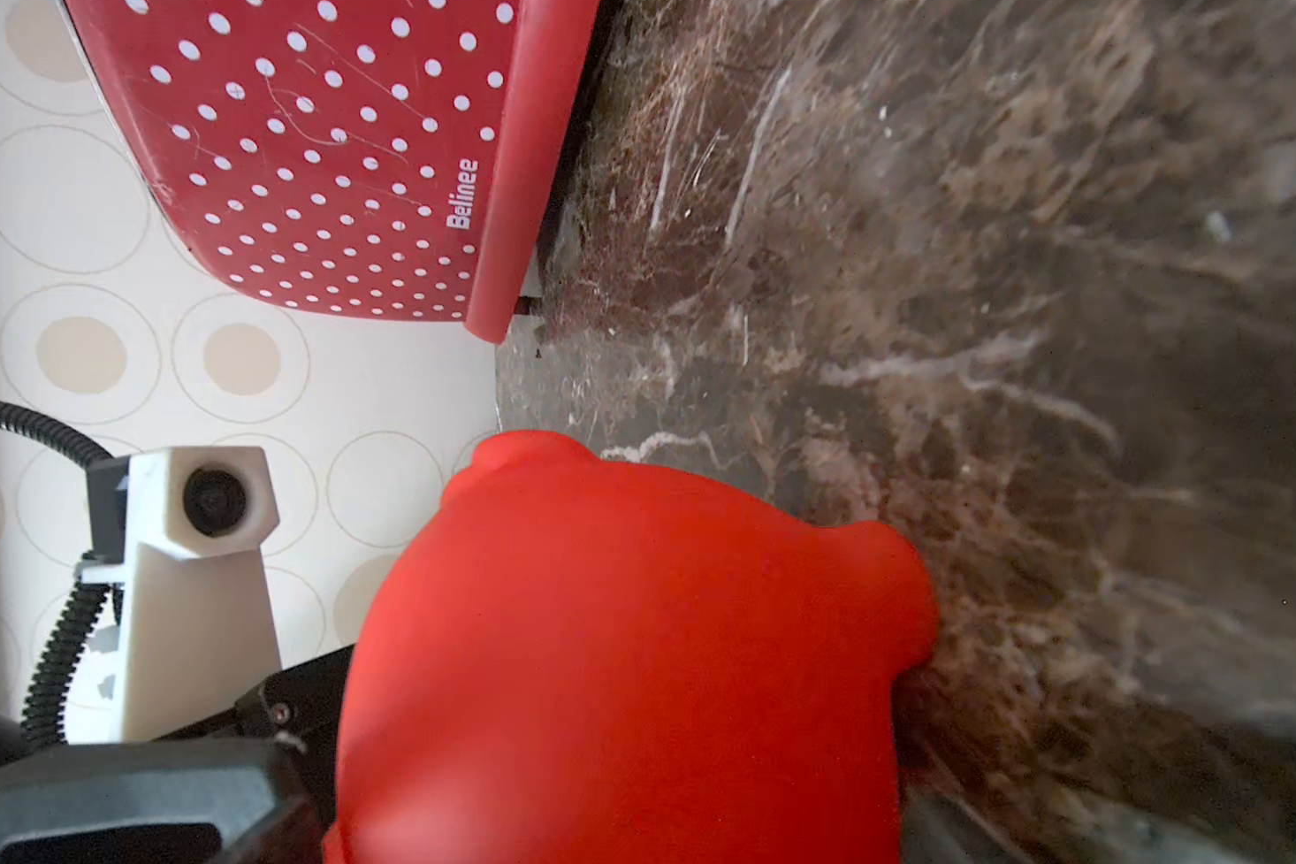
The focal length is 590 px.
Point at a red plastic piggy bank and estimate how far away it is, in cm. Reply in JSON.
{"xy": [610, 840], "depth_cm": 8.1}
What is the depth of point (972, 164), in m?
0.10
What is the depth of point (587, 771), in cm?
8.3
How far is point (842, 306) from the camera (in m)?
0.13
